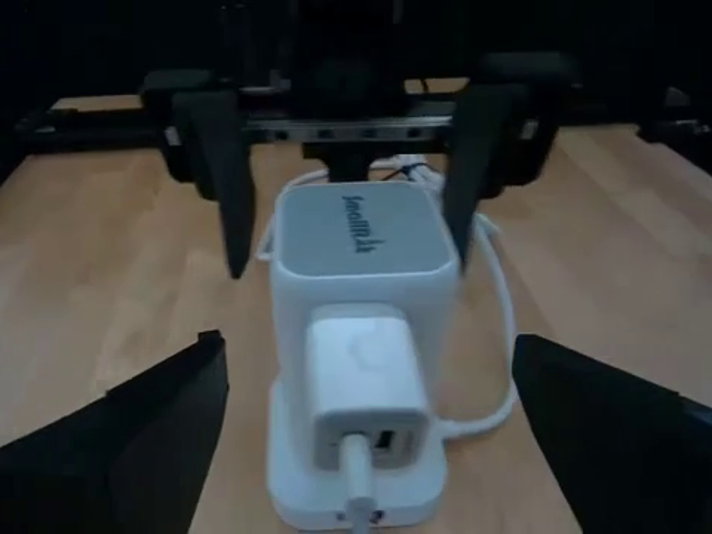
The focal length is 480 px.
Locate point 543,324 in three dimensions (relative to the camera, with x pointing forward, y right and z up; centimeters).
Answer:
(34.6, 13.1, -4.0)

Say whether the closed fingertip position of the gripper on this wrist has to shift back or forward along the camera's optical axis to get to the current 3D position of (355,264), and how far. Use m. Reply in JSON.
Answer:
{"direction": "forward", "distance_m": 0.044}

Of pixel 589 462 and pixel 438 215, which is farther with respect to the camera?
pixel 438 215

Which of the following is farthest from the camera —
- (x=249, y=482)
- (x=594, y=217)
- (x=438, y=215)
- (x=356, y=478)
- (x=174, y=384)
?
(x=594, y=217)

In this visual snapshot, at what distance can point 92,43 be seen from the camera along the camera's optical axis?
0.968 metres

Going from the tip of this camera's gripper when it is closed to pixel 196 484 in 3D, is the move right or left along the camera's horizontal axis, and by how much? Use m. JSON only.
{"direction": "left", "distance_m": 0.032}

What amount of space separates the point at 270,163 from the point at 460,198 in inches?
14.18

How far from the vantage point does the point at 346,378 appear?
0.132m

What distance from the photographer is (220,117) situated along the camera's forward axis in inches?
7.82

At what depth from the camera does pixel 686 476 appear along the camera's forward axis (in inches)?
2.53

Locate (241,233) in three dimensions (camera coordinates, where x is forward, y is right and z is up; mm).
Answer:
(200, -49, 14)

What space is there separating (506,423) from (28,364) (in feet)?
1.000

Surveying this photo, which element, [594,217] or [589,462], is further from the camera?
[594,217]

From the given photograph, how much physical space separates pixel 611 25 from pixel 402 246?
61.5 centimetres

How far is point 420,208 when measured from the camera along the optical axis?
18.3 cm

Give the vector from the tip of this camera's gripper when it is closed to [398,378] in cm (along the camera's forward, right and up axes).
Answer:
(2.3, 0.8, -1.1)

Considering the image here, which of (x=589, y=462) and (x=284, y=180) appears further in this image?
(x=284, y=180)

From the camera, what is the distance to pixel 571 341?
334 mm

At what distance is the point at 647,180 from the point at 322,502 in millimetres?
471

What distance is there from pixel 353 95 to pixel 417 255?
9.4 cm

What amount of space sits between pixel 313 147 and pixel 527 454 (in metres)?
0.200

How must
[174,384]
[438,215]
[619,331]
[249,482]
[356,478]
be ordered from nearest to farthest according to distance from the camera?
[174,384] → [356,478] → [438,215] → [249,482] → [619,331]

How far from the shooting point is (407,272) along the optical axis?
0.153 m

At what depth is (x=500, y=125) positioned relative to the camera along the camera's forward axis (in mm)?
197

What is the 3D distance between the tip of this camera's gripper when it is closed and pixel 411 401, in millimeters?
26

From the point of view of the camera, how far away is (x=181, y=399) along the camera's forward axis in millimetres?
76

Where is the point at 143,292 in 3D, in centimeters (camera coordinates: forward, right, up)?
(35.8, -16.4, -2.0)
